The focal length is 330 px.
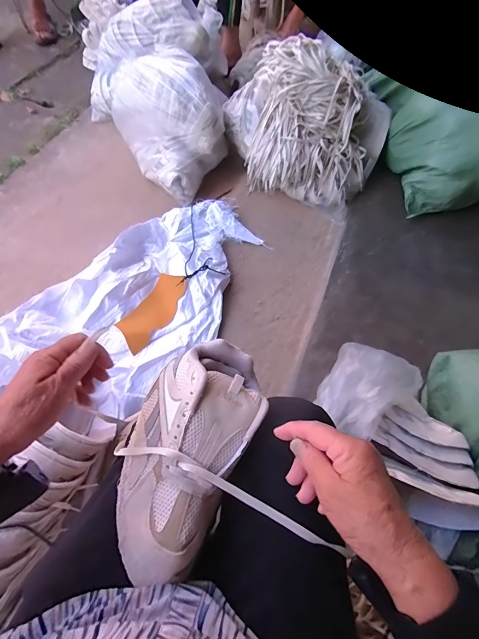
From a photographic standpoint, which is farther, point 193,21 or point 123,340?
point 193,21

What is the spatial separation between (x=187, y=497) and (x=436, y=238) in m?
1.109

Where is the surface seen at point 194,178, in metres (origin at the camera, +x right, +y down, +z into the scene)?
(-0.151, -0.479, 1.125)

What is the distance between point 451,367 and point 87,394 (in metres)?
0.724

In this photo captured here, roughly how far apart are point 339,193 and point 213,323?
611 mm

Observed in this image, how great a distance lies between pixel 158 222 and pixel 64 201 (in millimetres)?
399

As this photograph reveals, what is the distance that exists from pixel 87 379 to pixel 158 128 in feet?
3.351

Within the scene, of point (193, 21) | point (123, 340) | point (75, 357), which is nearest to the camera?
point (75, 357)

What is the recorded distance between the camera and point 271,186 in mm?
1090

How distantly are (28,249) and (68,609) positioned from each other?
3.451 feet

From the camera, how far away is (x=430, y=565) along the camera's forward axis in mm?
224

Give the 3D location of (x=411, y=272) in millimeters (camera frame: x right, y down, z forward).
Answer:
(520, -141, 1004)

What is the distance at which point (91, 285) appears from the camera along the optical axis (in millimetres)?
920

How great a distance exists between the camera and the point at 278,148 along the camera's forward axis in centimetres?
103.2

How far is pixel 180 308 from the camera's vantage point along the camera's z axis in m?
0.896

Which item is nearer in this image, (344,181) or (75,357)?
(75,357)

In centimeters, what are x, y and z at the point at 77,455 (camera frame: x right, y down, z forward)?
(-30.0, 25.1, 61.4)

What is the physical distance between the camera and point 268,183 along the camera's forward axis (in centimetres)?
109.9

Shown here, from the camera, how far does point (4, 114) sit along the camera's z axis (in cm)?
144.1

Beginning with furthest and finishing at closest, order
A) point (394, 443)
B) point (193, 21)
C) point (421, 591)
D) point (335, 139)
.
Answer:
1. point (193, 21)
2. point (335, 139)
3. point (394, 443)
4. point (421, 591)

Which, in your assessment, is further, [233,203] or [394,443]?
[233,203]

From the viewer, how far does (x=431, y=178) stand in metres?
1.013

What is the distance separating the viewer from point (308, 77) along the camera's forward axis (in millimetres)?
964
